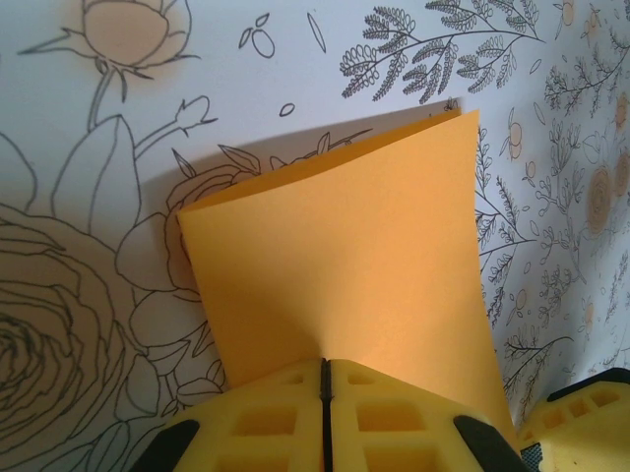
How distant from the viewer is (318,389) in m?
0.074

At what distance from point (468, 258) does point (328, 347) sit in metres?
0.064

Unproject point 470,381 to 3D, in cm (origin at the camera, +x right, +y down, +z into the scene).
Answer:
(5.6, 5.3, 14.0)

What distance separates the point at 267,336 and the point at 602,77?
21.9cm

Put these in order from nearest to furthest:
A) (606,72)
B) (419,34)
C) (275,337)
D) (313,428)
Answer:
(313,428) → (275,337) → (419,34) → (606,72)

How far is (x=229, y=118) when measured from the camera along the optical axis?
2.92 inches

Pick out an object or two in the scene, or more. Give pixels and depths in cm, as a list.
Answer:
- paper (345,256): 9.3 cm

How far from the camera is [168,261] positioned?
2.76 inches

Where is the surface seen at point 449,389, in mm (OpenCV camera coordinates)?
(45, 53, 132)

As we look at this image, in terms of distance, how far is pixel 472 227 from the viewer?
0.429 feet

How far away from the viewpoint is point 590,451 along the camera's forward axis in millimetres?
162

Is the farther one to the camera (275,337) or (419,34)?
(419,34)

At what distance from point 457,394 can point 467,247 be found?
0.173 ft

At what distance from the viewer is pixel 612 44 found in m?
0.198

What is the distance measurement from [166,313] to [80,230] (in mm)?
21

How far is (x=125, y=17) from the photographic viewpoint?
0.061m

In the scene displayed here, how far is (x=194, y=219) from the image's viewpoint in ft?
0.229

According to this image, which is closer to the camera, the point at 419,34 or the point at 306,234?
the point at 306,234
